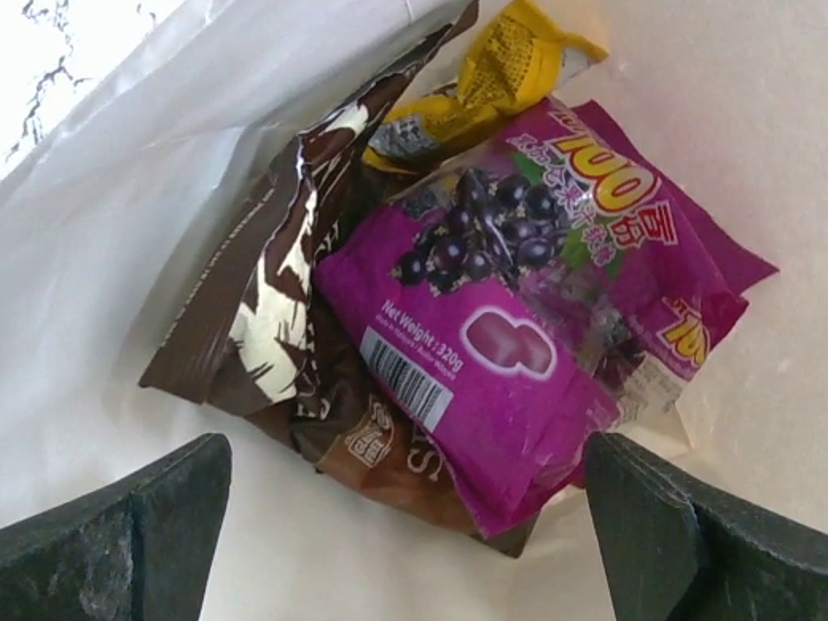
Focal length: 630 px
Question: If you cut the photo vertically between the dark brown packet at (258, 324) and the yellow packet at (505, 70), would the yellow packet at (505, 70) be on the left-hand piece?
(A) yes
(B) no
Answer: (B) no

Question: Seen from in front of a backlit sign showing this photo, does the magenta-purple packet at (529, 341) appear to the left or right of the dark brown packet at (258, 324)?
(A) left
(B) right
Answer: (B) right

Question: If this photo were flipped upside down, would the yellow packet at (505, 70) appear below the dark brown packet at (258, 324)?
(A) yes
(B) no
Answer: (A) yes

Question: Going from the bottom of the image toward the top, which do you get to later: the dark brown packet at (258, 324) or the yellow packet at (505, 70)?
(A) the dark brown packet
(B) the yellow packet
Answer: (B) the yellow packet

